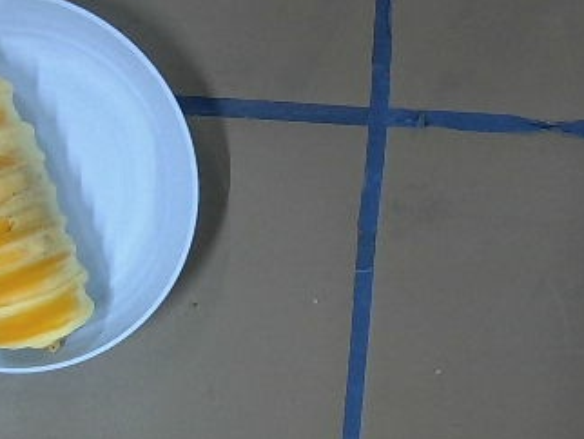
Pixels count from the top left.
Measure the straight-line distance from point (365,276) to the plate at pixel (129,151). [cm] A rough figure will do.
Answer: 15 cm
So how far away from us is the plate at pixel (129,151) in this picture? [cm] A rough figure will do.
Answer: 46 cm
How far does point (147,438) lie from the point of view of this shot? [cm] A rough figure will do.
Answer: 48 cm
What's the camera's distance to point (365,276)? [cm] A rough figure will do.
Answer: 47 cm
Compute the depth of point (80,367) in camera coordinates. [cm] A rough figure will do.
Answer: 48 cm
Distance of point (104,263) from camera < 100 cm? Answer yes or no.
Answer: yes
